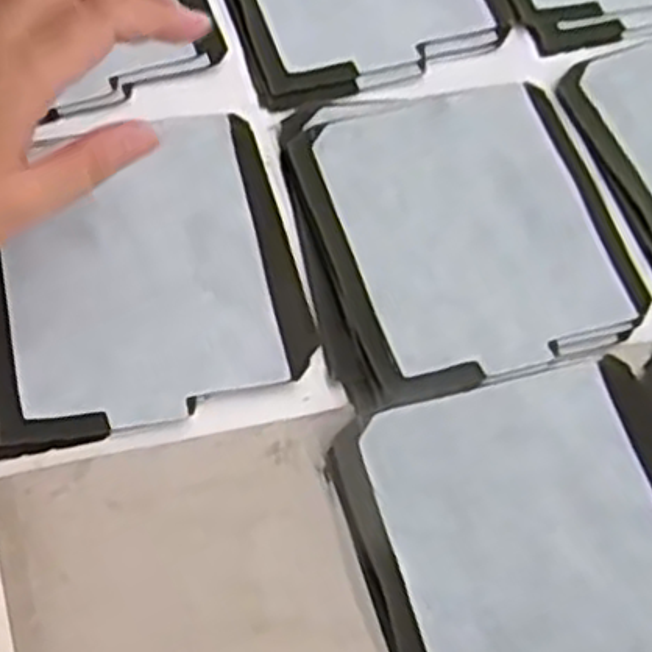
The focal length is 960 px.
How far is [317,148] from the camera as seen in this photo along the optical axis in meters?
0.441

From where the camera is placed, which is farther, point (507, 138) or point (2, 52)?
point (507, 138)

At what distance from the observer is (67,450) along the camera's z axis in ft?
1.180

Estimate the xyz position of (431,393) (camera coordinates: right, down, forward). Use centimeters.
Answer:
(4.1, 2.8, 39.7)

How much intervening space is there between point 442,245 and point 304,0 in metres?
0.141

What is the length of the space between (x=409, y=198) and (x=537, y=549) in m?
0.159

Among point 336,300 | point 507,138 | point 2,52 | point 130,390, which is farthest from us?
point 507,138

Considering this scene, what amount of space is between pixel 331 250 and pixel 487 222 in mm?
70

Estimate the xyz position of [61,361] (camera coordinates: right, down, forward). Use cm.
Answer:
(-10.5, 1.4, 37.1)

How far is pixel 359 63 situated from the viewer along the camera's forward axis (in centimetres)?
47.0

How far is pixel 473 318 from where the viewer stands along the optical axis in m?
0.415

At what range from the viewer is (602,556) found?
1.259ft

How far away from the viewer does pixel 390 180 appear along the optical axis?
1.442 feet

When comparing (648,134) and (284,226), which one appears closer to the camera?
(284,226)

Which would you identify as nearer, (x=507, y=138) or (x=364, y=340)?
(x=364, y=340)

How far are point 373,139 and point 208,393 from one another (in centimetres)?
14.7

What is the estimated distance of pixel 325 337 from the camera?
40.2cm

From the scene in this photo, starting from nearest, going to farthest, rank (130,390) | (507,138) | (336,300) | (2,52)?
(2,52) < (130,390) < (336,300) < (507,138)

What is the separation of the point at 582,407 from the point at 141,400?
0.589 feet

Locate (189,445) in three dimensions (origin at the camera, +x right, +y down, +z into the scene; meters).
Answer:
(-0.054, 0.047, 0.372)

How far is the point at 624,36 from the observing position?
50.6cm

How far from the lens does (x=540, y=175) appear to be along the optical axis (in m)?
0.451

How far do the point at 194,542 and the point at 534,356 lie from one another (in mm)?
161
